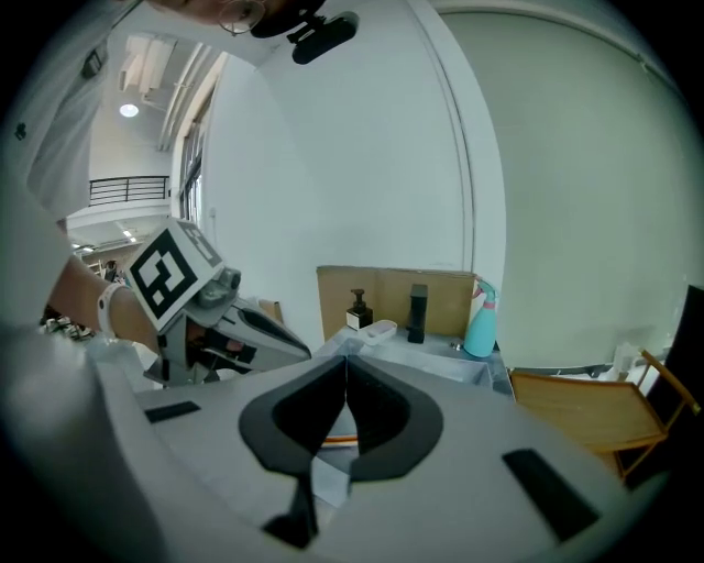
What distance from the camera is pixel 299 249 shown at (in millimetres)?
770

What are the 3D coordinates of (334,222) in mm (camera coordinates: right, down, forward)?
(-70, -214, 649)

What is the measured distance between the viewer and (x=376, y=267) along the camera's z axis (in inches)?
23.42

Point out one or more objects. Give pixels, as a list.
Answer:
- orange handle [336, 438]

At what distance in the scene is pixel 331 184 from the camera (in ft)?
2.029

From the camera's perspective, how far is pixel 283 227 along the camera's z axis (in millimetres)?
797

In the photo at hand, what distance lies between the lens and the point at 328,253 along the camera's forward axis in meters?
0.694

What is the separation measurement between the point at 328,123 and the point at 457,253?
0.724m

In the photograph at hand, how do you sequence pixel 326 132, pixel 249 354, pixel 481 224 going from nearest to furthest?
pixel 249 354
pixel 481 224
pixel 326 132

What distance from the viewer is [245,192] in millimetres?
924

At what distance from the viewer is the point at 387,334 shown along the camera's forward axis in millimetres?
486

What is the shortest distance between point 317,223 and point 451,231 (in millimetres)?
518

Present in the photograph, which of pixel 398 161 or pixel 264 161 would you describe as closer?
pixel 398 161

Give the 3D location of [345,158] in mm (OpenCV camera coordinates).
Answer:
(-25, -452, 566)

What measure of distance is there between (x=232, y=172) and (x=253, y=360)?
146.5cm

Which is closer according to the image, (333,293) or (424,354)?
(424,354)

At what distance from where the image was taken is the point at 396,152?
477 millimetres

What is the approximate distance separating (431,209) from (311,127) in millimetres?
651
